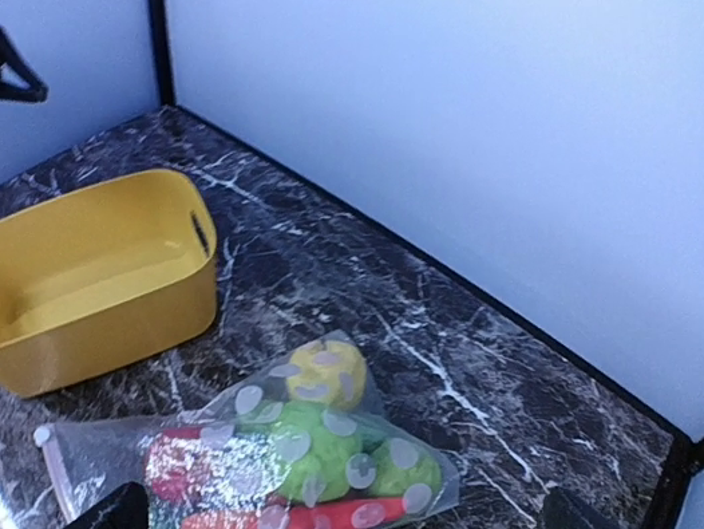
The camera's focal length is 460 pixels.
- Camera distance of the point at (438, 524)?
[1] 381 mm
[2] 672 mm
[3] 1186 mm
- 1
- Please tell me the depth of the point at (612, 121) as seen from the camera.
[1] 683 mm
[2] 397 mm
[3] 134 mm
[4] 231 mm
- 2
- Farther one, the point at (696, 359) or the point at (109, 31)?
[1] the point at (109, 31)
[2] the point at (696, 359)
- 1
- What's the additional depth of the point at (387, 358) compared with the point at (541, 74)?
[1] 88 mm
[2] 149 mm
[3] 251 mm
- 1
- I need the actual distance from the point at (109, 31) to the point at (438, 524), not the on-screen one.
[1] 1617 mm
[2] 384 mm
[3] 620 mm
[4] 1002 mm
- 4
